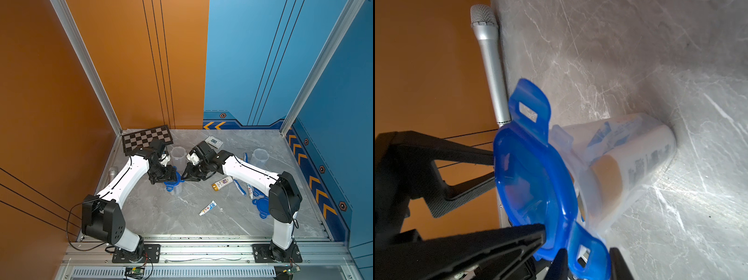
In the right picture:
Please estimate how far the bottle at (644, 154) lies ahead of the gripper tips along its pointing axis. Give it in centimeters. 6.7 centimeters
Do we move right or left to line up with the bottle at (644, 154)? Right
